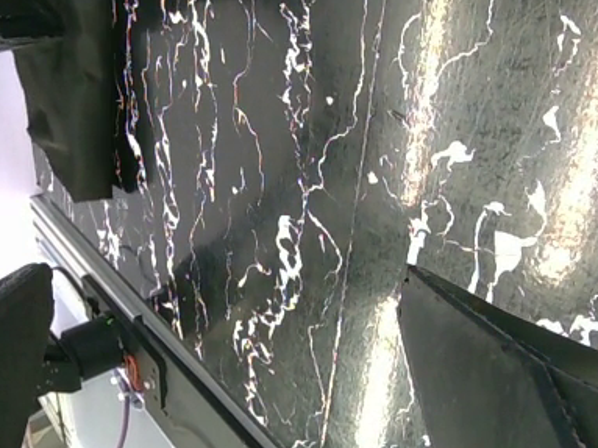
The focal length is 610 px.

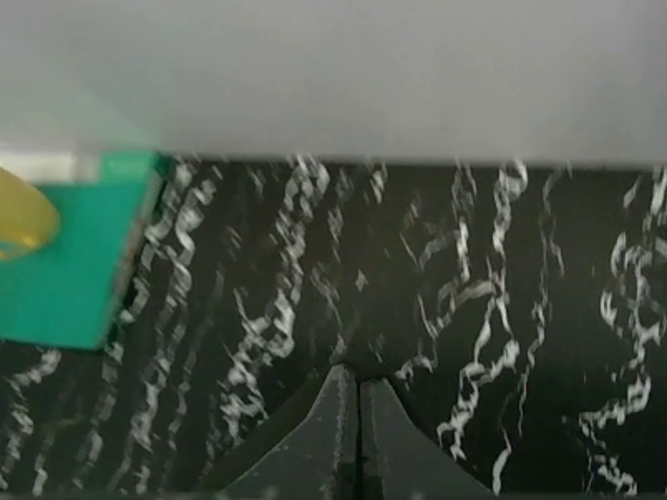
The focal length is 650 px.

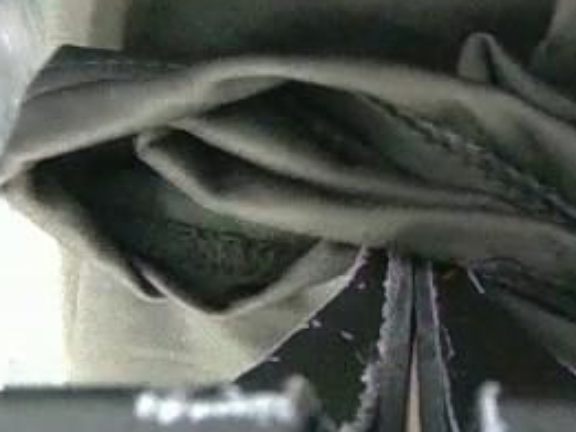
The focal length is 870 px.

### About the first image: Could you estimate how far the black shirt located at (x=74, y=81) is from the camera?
0.550 m

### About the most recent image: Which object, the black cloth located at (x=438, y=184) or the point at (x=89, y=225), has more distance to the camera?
The point at (x=89, y=225)

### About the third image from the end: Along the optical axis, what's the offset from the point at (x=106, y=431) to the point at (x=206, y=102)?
-0.469 m

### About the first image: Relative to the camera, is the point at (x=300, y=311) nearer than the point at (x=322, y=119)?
No

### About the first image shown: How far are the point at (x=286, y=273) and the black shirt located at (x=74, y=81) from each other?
0.293 m

